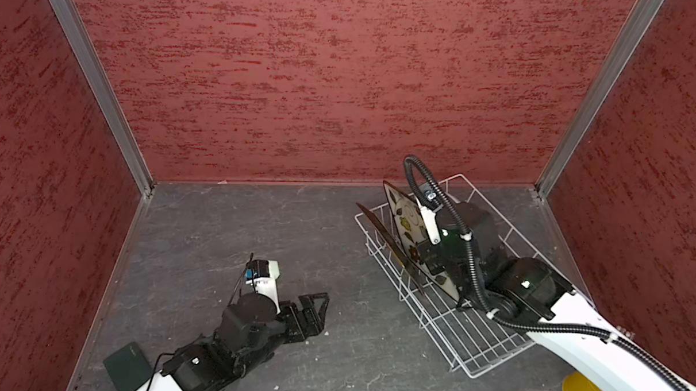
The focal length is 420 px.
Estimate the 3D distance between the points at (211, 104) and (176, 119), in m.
0.117
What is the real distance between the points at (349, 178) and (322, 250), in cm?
28.4
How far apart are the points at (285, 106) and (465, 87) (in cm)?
45.1
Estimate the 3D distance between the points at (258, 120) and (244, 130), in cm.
5.7
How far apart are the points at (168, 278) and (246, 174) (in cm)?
38.9
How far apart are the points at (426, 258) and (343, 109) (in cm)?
55.2
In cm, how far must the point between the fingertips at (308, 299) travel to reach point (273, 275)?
10.8
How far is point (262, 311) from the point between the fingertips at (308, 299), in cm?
20.5
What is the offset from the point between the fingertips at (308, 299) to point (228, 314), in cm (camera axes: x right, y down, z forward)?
-9.7, -1.9, -21.5
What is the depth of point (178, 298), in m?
0.989
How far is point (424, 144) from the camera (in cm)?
117.0
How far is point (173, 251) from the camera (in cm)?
108.1
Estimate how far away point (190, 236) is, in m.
1.120
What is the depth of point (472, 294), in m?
0.556
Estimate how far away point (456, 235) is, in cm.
52.1
